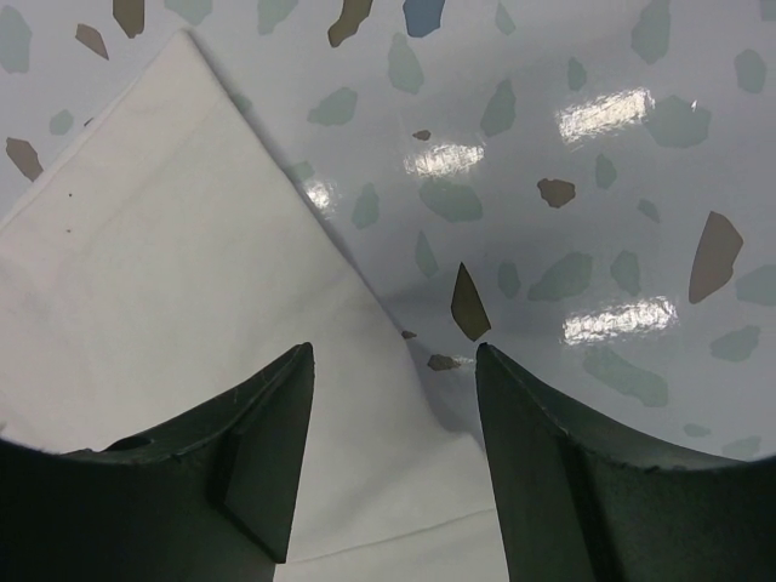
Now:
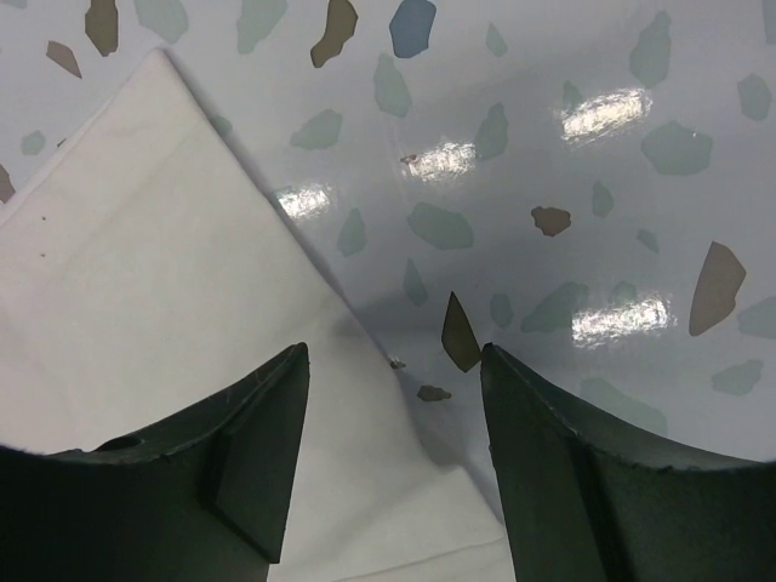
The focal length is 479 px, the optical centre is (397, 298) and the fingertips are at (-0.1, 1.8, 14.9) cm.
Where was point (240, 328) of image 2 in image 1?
[258, 302]
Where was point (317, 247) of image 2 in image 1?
[332, 221]
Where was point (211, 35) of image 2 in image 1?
[233, 17]
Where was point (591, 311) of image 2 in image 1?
[594, 280]
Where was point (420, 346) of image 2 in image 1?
[430, 315]
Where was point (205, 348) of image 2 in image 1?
[224, 321]
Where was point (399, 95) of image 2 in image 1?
[412, 72]
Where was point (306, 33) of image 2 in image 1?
[323, 14]
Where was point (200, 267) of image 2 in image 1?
[220, 241]
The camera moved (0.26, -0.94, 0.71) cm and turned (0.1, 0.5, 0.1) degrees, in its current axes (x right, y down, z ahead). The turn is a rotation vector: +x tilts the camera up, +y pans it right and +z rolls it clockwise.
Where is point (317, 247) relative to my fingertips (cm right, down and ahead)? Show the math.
In image 1: (332, 221)
Lens distortion: small
Without the rotation = (332, 221) rotated by (-0.1, -0.5, -0.1) degrees = (328, 222)
Disparity in y = 222 − 247 = -25 px
Pixels from centre = 222 − 298 = -76 px
Depth = (focal length × move down − pixels from centre × move ahead) / disparity = (479 × (-0.94) − (-76) × 0.71) / (-25) = (-450.26 − (-53.96)) / (-25) = -396.3 / (-25) = 15.9 cm
Right of the camera = (x − centre x) × depth / focal length = (317 − 397) × 15.9 / 479 = -2.7 cm
Down from the camera = (y − centre y) × depth / focal length = (247 − 298) × 15.9 / 479 = -1.7 cm
From the fingertips = (right, down, depth) − fingertips = (-2.7, -1.7, 15.9) − (-0.1, 1.8, 14.9) = (-2.6, -3.5, 1.0) cm
Between the fingers? no
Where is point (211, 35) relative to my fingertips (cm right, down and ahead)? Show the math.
In image 1: (233, 17)
Lens distortion: small
Without the rotation = (233, 17) rotated by (-0.1, -0.5, -0.1) degrees = (228, 18)
Disparity in x = 228 − 211 = 17 px
Pixels from centre = 228 − 397 = -169 px
Depth = (focal length × move right − pixels from centre × move ahead) / disparity = (479 × 0.26 − (-169) × 0.71) / 17 = (124.54 − (-119.99)) / 17 = 244.53 / 17 = 14.4 cm
Right of the camera = (x − centre x) × depth / focal length = (211 − 397) × 14.4 / 479 = -5.6 cm
Down from the camera = (y − centre y) × depth / focal length = (35 − 298) × 14.4 / 479 = -7.9 cm
From the fingertips = (right, down, depth) − fingertips = (-5.6, -7.9, 14.4) − (-0.1, 1.8, 14.9) = (-5.5, -9.7, -0.5) cm
Between the fingers? no
